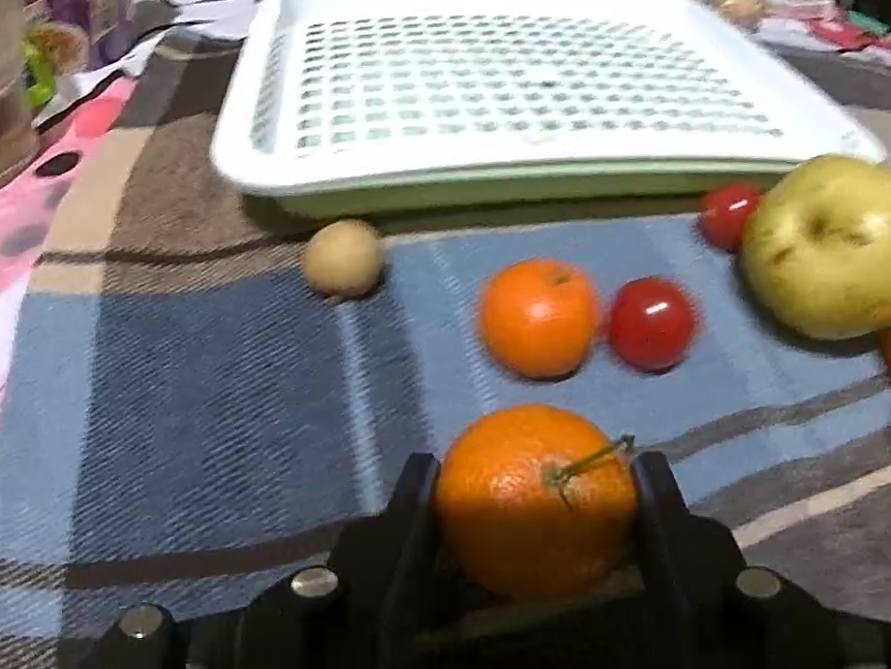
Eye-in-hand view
Please work out how wide the red tomato at pixel (652,319) is.
My estimate is 0.027 m.
i need the depth for the white perforated plastic tray at pixel (485,83)
Around 0.300 m.
what depth is the red tomato at pixel (652,319) at
Estimated at 0.180 m.
